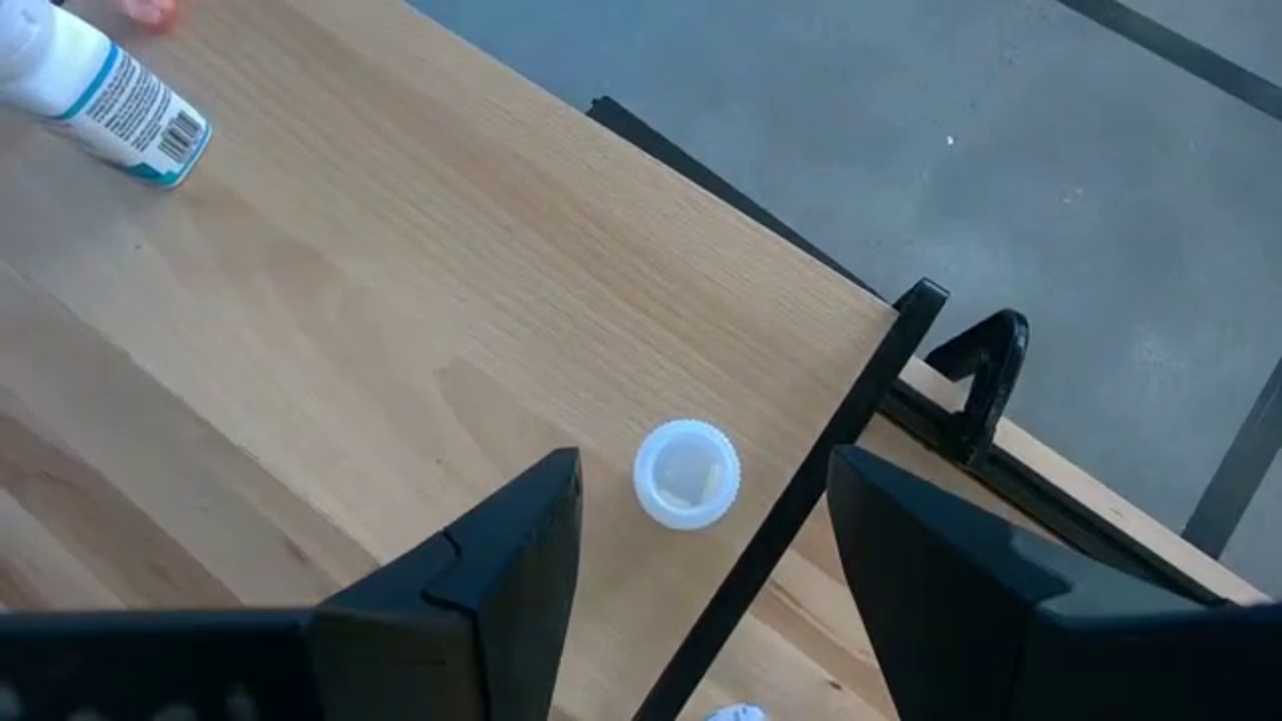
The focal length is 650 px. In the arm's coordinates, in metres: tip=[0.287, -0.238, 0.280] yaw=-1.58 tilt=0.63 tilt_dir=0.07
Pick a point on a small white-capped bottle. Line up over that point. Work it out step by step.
Small white-capped bottle: at (686, 475)
Spot straight below the gripper: (706, 501)
Offset right in the image ≈ -0.006 m
Offset up in the image ≈ 0.007 m
Image right, in the arm's axes = (cos(yaw), sin(yaw)) = (cos(-1.58), sin(-1.58)) = (-0.009, -1.000)
Image up, in the arm's axes = (-sin(yaw), cos(yaw)) = (1.000, -0.009)
Move = offset right · image right + offset up · image up = -0.006 · (-0.009, -1.000) + 0.007 · (1.000, -0.009) = (0.007, 0.006) m
Goal = tip + move = (0.287, -0.238) + (0.007, 0.006) = (0.294, -0.232) m
Length of the move = √(0.007² + 0.006²) = 0.009 m
Lined up before moving (within 0.02 m)? 0.009 < 0.02, so yes
